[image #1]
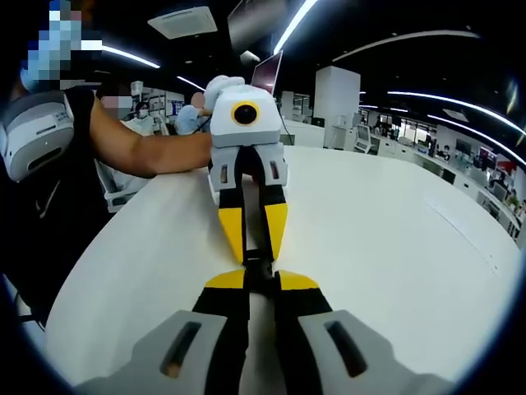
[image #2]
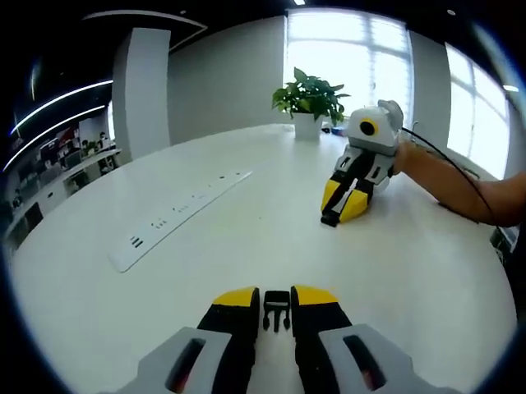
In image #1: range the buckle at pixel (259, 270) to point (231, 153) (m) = 0.12
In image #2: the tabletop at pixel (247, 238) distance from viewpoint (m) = 0.19
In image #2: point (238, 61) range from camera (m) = 1.78
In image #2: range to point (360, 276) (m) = 0.14
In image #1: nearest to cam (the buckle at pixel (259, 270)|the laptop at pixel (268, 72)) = buckle
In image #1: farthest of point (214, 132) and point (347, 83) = point (347, 83)
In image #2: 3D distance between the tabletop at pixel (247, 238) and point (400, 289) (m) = 0.17
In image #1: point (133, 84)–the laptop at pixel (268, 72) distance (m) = 5.09
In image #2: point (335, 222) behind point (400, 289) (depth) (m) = 0.09
